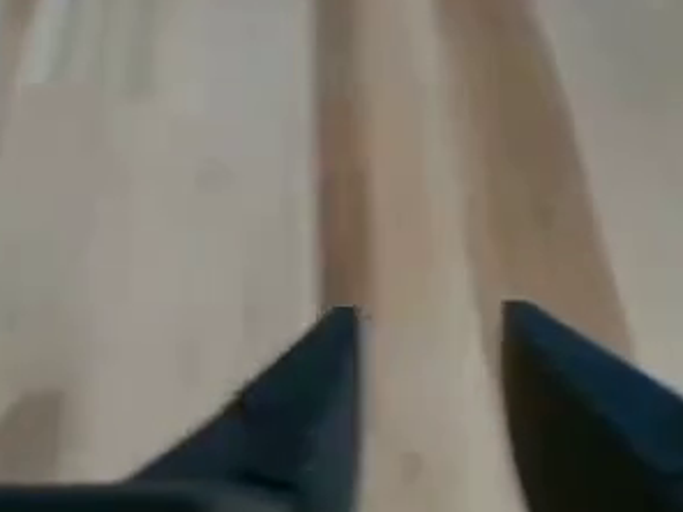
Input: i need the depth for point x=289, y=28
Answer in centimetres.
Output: Somewhere near 24.9 centimetres.
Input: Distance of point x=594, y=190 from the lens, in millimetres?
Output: That's 236 millimetres.
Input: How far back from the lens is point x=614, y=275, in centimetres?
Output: It's 22.0 centimetres away.
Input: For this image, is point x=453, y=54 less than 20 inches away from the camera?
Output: yes
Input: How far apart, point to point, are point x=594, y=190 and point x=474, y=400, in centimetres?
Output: Looks like 8.7 centimetres.
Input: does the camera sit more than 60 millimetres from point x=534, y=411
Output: yes
